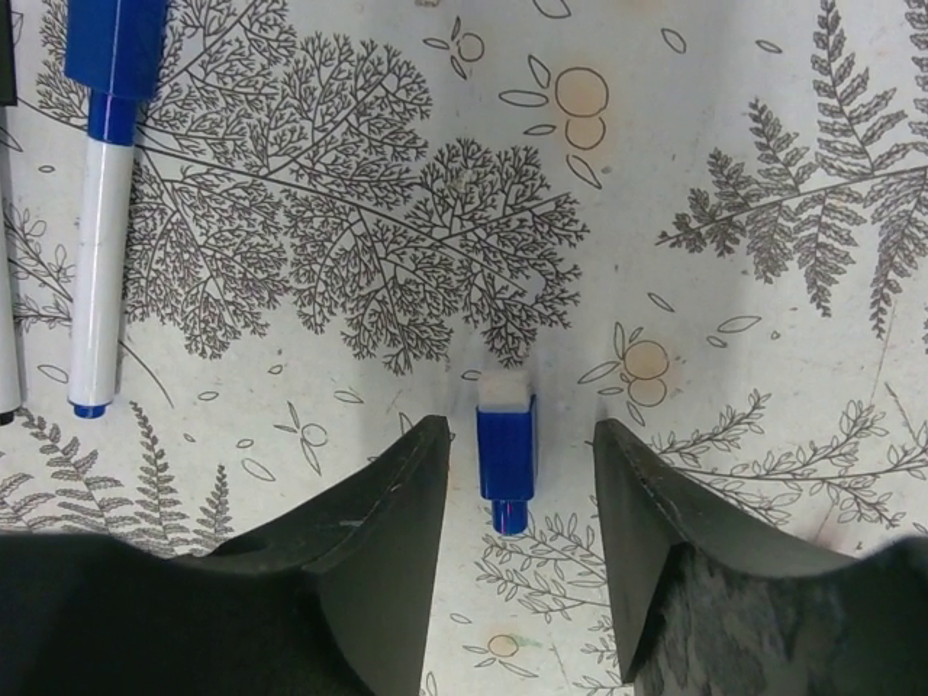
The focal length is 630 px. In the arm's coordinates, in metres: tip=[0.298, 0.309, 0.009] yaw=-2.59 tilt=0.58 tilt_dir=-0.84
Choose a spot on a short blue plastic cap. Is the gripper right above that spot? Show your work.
Short blue plastic cap: at (506, 508)
Where the gripper would land: (520, 432)
Offset right in the image ≈ -0.003 m
Offset up in the image ≈ -0.019 m
Image right, in the arm's axes = (cos(yaw), sin(yaw)) = (cos(-2.59), sin(-2.59)) = (-0.852, -0.524)
Image up, in the arm's axes = (-sin(yaw), cos(yaw)) = (0.524, -0.852)
Move = offset right × image right + offset up × image up = -0.003 × (-0.852, -0.524) + (-0.019) × (0.524, -0.852) = (-0.007, 0.018) m
Target = tip + move = (0.298, 0.309) + (-0.007, 0.018) = (0.291, 0.327) m
Length of the move = √((-0.007)² + 0.018²) = 0.019 m
Lined up (within 0.02 m)? 0.019 < 0.02, so yes
